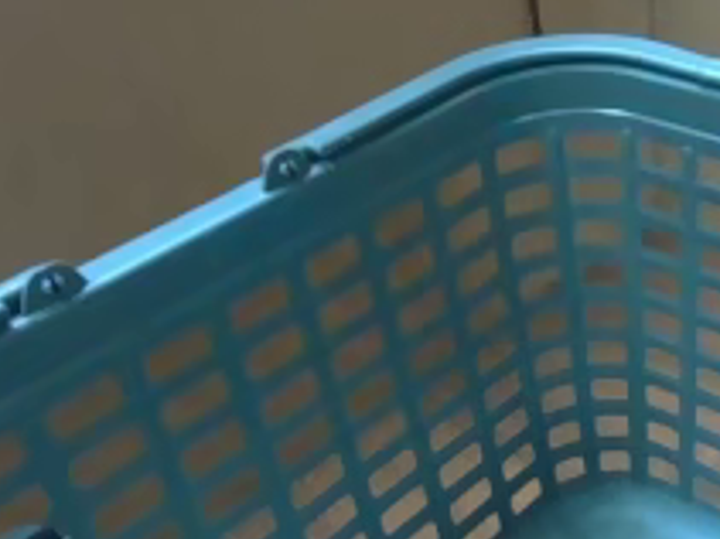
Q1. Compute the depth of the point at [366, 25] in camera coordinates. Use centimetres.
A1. 67.7

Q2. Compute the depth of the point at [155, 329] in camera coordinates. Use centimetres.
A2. 42.6

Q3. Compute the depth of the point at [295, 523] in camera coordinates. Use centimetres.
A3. 49.2

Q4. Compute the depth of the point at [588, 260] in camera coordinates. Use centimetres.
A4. 53.7

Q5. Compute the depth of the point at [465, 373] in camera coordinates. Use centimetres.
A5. 53.3

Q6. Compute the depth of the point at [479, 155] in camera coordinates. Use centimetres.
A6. 50.4

